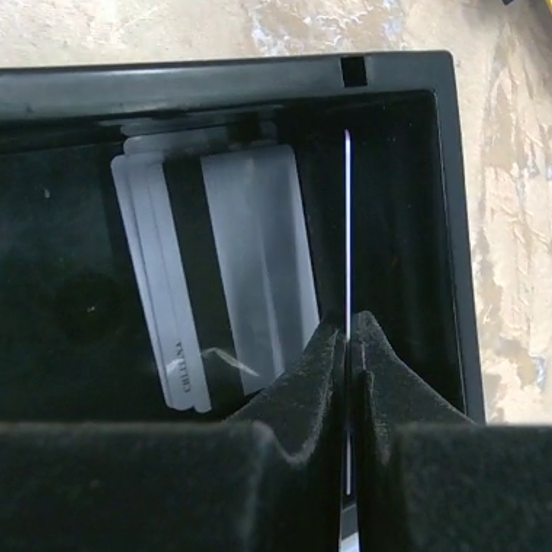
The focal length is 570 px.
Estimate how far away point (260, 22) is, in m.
0.200
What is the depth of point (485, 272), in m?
0.286
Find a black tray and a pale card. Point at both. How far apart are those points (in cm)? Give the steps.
Black tray: at (455, 240), depth ≈ 15.8 cm
Pale card: at (220, 256), depth ≈ 19.3 cm
Offset in the image plane ≈ 7.3 cm
Depth offset = 19.3 - 15.8 = 3.5 cm
Straight-line distance = √(offset in the image plane² + depth offset²) = √(7.3² + 3.5²) = 8.1 cm
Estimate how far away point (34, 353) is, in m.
0.166
